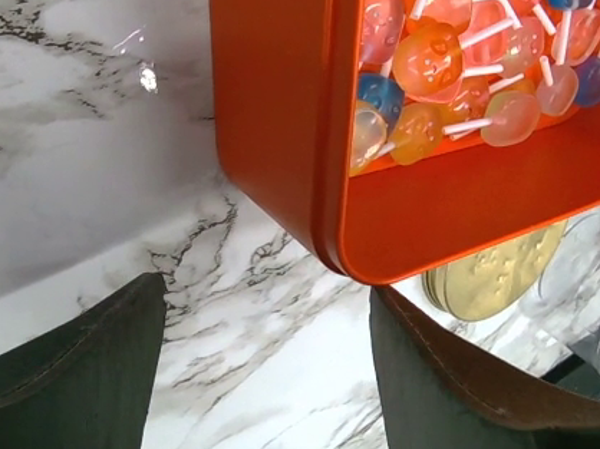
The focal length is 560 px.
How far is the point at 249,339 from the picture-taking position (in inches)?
8.32

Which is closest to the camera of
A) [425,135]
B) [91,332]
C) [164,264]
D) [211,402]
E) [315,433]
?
[91,332]

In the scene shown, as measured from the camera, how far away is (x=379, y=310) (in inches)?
5.25

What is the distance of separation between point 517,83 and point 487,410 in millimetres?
173

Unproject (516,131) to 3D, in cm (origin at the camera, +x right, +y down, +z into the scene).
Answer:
(8.0, -3.5, 20.9)

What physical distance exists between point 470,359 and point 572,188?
0.12 meters

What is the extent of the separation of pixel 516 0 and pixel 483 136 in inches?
2.03

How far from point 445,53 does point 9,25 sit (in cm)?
12.2

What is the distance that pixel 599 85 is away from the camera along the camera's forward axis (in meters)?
0.24

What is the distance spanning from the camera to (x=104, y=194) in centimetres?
15.4

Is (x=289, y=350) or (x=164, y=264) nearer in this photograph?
(x=164, y=264)

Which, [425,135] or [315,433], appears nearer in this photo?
[425,135]

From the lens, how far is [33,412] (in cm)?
7.4

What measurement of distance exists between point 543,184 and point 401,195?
1.99 inches

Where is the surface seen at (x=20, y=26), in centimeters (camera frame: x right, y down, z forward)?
(-6.3, -4.5, 12.5)

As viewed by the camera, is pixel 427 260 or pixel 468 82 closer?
pixel 427 260

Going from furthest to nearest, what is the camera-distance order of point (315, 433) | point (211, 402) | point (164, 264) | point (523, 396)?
point (315, 433), point (211, 402), point (164, 264), point (523, 396)

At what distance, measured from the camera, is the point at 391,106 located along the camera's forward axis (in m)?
0.18

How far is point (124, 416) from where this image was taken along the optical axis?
4.50 inches

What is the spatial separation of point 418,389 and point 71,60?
108 millimetres

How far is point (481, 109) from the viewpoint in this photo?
204 mm

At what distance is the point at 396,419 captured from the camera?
0.11 metres

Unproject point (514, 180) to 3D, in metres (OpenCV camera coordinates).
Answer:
(0.074, -0.015, 0.195)
